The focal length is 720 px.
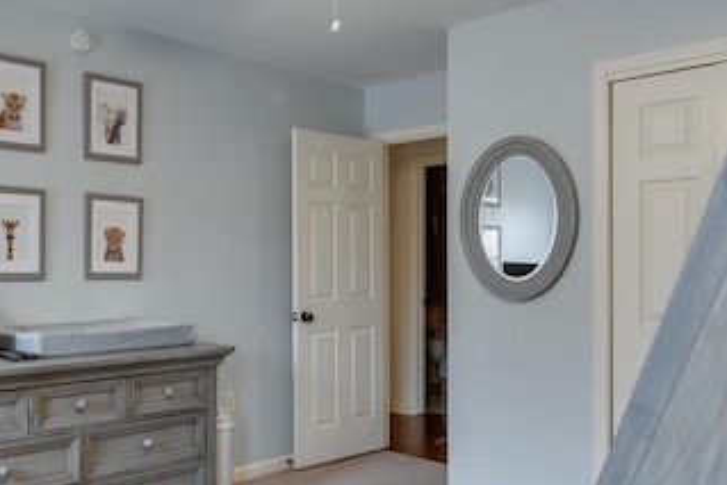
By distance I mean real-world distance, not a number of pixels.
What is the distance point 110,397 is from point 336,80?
2728 millimetres

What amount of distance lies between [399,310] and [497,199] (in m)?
2.64

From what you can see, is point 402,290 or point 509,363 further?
point 402,290

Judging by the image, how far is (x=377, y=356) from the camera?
486cm

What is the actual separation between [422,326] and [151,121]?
3334 mm

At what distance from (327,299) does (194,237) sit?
101 centimetres

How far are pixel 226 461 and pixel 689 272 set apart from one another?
3.05 meters

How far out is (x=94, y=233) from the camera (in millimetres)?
3323

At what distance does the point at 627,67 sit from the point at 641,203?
1.91 ft

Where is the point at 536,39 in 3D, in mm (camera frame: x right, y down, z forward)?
(764, -935, 3602)

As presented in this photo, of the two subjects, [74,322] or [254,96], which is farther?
[254,96]

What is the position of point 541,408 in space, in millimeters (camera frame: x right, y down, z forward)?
(789, 776, 3543)

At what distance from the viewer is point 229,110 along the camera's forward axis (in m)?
4.05

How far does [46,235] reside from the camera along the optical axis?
3.12m

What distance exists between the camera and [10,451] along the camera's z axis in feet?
7.98

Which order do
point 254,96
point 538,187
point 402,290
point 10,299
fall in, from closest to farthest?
1. point 10,299
2. point 538,187
3. point 254,96
4. point 402,290

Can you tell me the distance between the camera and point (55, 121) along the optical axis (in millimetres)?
3187

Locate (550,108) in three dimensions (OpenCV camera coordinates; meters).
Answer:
(0.82, -0.61, 3.56)

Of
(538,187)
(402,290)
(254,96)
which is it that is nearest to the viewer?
(538,187)

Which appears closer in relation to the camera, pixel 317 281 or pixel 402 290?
pixel 317 281

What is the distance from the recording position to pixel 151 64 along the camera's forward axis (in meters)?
3.63

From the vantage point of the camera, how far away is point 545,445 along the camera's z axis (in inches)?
139

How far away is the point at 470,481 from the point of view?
147 inches
